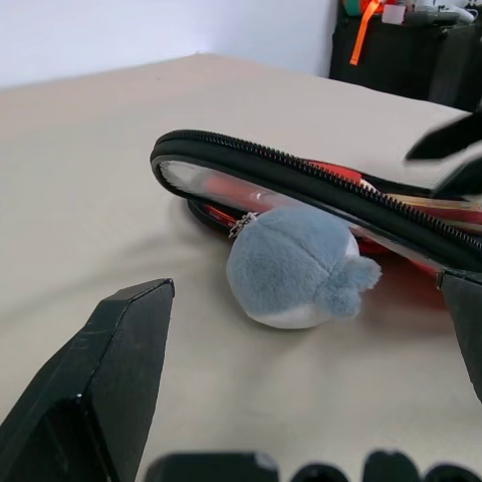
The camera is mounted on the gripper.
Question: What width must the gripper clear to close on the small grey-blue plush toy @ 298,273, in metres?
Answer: About 0.071 metres

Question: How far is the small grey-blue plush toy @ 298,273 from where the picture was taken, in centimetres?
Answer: About 19.6 centimetres

